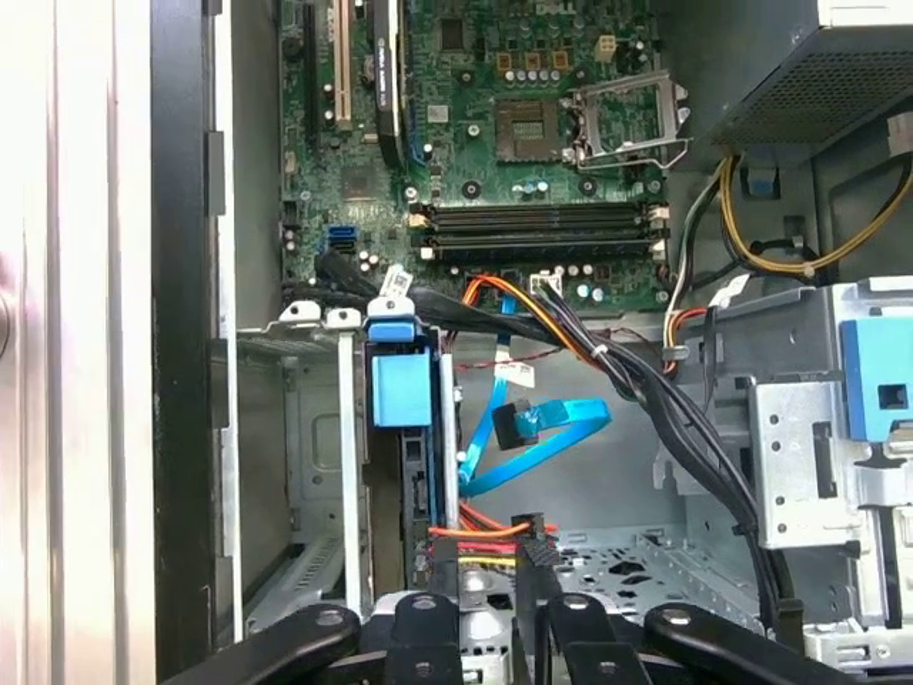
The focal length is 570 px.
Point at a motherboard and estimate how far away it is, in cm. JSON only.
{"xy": [467, 136], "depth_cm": 36.3}
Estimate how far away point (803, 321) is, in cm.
23.2
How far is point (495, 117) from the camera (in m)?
0.363
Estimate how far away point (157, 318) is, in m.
0.194
